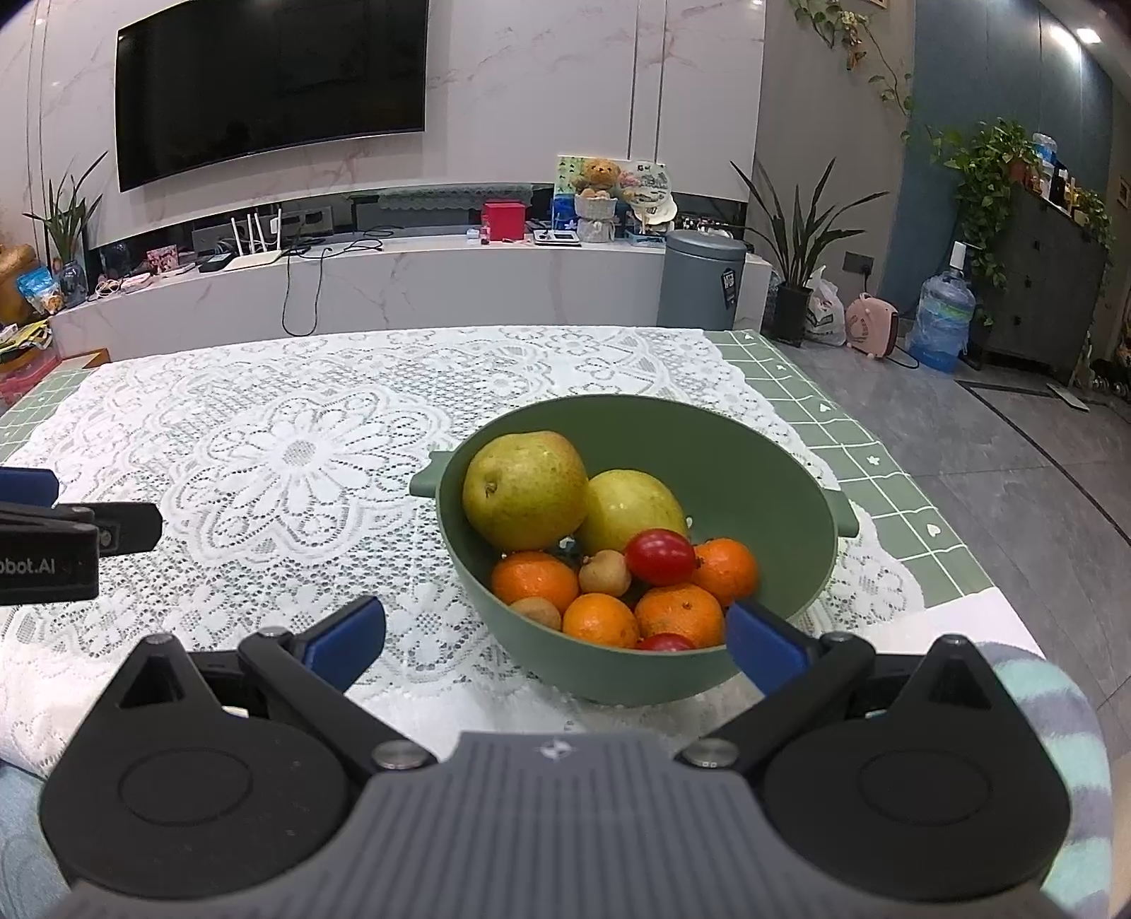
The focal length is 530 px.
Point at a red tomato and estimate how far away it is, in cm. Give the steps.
Position in the image: (657, 556)
Edges: (627, 563), (694, 550)
Span in pixels = sqrt((694 - 627)**2 + (563 - 550)**2) = 68 px
True span ~ 3.4 cm
Depth = focal length * true span / span in pixels = 530 * 3.4 / 68 = 26.5 cm
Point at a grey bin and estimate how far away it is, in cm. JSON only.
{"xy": [697, 292], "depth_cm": 146.3}
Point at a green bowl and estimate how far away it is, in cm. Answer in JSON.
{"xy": [736, 483], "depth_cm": 31.3}
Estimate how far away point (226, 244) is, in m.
1.538
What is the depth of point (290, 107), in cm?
126.3
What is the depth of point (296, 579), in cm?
29.6
